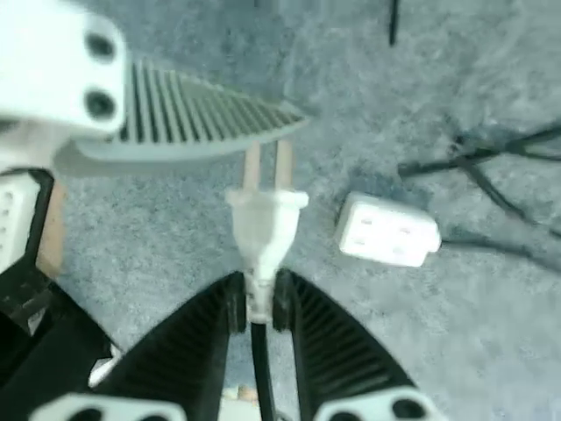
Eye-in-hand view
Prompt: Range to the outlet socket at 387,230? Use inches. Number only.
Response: 8.1

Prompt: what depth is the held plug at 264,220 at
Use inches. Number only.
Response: 5.1

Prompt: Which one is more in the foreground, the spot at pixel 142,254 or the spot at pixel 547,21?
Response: spot at pixel 547,21

